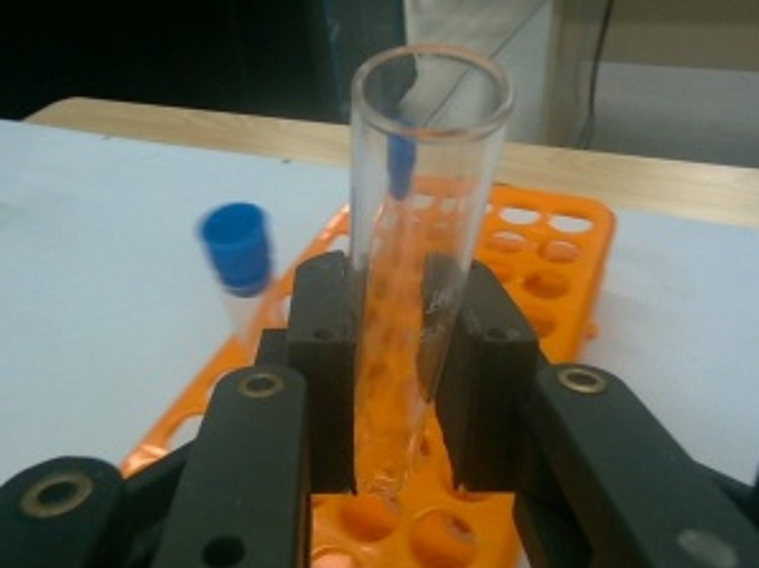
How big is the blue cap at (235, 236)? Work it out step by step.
True size ≈ 2.3 cm
Endpoints: (225, 204), (255, 294)
Size in pixels = √((255 − 225)² + (294 − 204)²) = 95 px
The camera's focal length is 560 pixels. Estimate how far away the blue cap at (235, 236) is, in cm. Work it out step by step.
Distance = focal length × true size / size in pixels = 560 × 2.3 / 95 = 13.6 cm
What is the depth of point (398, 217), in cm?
6.5
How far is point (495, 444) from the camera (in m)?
0.083
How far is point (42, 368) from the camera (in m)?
0.294
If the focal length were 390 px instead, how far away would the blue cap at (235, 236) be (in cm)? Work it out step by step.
Distance = focal length × true size / size in pixels = 390 × 2.3 / 95 = 9.4 cm
